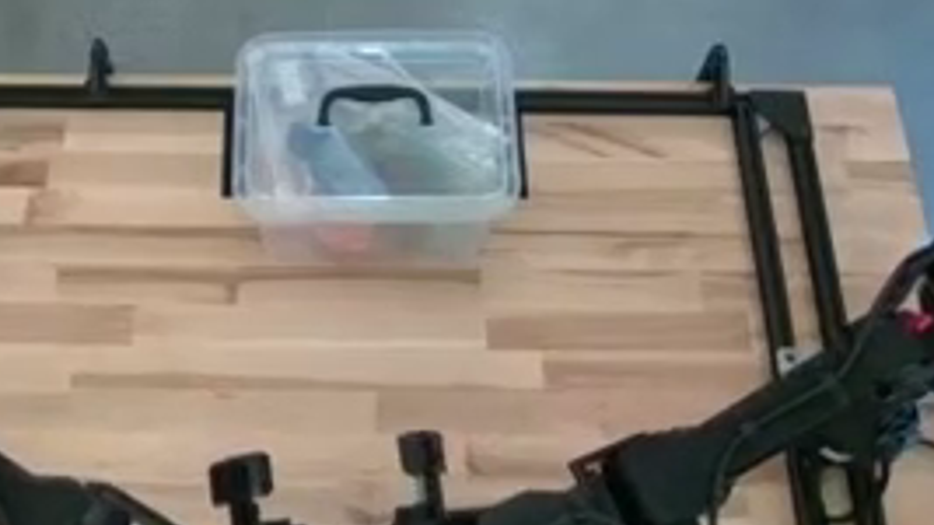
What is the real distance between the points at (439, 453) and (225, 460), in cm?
16.1
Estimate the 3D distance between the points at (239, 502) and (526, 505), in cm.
21.7
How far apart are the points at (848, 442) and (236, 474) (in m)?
0.51
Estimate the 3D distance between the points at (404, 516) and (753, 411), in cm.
26.3
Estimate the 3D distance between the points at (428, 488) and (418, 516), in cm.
2.6
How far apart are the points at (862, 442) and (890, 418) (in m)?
0.03
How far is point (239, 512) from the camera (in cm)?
82.7
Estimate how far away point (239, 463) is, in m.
0.82
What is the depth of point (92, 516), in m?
0.69
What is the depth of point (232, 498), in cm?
82.4
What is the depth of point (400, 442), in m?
0.83
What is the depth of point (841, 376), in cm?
68.9
